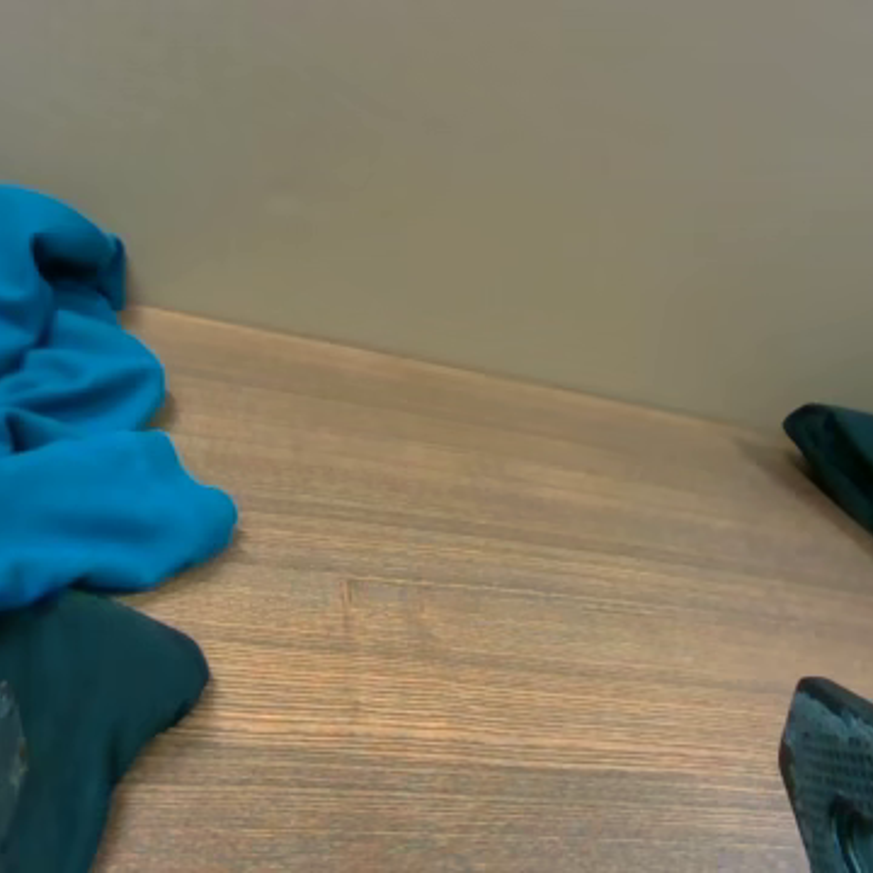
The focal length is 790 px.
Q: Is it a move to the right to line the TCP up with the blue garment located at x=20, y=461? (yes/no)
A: No.
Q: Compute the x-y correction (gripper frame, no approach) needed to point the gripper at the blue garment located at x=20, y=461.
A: Move 17 centimetres to the left and 9 centimetres down.
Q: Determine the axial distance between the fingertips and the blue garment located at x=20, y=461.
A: About 23 centimetres, forward only.
